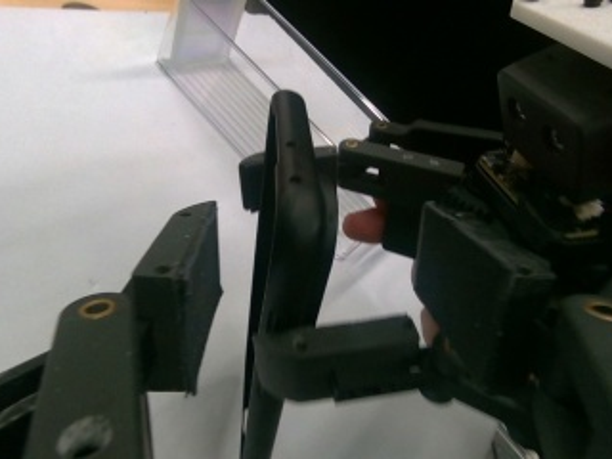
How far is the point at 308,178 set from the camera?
0.090 meters

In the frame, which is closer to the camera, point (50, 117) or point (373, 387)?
point (373, 387)

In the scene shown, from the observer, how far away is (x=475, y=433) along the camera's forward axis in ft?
1.035

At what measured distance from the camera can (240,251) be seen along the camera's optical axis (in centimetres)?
29.8

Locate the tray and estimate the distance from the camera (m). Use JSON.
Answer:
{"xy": [226, 87], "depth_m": 0.406}

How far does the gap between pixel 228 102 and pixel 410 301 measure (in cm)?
24.7

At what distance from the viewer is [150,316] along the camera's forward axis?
7.3 centimetres

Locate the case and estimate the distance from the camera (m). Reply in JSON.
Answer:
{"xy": [293, 220], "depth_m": 0.082}

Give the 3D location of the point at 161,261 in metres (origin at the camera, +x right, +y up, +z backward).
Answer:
(-0.028, -0.006, -0.078)

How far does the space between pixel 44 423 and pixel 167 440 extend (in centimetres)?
18.0

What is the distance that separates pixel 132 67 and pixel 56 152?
12.7cm

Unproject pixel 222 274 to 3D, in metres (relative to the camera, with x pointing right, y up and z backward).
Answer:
(-0.057, -0.030, -0.279)

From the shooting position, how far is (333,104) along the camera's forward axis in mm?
493

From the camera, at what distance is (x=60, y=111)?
0.935 feet

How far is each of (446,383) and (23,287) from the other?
21.1 cm

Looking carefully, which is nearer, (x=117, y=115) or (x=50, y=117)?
(x=50, y=117)

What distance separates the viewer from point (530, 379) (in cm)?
7.8

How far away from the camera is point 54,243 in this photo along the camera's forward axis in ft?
0.752

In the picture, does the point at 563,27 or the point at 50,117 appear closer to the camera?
the point at 563,27
